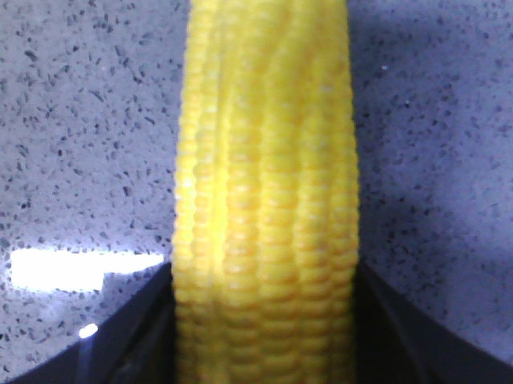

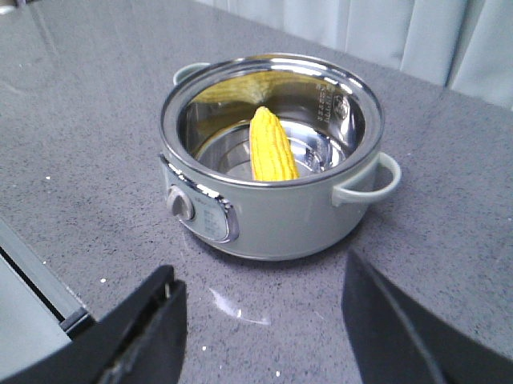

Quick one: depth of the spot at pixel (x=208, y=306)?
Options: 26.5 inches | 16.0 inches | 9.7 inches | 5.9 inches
16.0 inches
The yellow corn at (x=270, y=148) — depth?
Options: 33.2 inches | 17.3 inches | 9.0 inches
17.3 inches
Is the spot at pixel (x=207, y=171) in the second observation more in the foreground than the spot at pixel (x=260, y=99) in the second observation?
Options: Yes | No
Yes
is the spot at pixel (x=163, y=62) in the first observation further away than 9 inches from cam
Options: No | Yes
No
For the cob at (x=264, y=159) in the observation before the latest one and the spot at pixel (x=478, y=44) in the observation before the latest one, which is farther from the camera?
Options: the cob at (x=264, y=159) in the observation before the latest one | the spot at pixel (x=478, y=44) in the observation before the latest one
the spot at pixel (x=478, y=44) in the observation before the latest one
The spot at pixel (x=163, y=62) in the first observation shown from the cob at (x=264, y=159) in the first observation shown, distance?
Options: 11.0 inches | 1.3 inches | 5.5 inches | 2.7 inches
2.7 inches
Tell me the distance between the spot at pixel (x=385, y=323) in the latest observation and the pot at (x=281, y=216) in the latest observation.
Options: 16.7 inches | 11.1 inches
11.1 inches
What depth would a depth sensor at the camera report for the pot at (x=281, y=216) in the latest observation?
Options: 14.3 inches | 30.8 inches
14.3 inches
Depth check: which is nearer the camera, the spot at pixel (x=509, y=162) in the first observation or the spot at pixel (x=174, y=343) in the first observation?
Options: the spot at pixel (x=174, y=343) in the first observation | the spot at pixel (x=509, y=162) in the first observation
the spot at pixel (x=174, y=343) in the first observation
